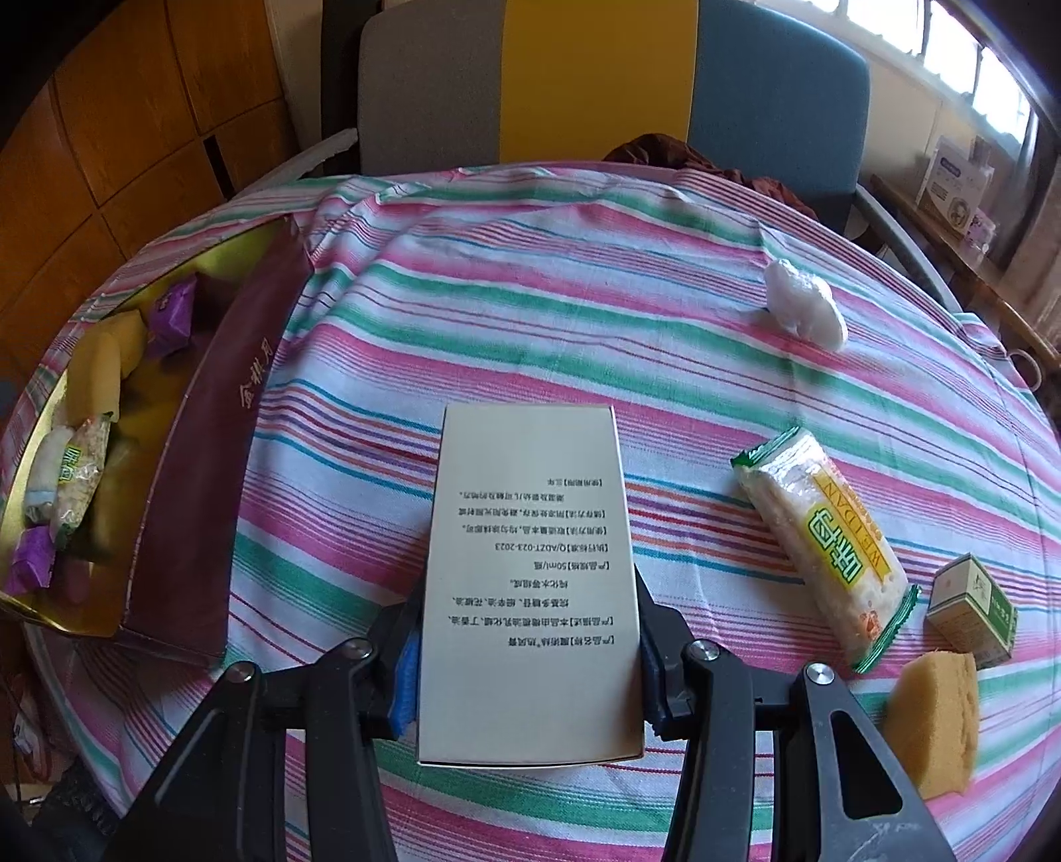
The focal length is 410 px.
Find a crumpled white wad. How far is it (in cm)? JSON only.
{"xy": [806, 302], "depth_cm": 18.5}
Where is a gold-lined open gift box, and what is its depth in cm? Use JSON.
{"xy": [219, 430], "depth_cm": 13.7}
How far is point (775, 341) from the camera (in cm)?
20.7
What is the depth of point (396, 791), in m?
0.099
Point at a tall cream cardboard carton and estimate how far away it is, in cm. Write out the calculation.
Pixel: (530, 516)
Opposite edges: (424, 585), (635, 585)
Size in pixels = 635 - 424 = 211 px
Real size ≈ 5.0 cm
Depth = focal length * real size / size in pixels = 410 * 5.0 / 211 = 9.7 cm
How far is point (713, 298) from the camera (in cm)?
22.6
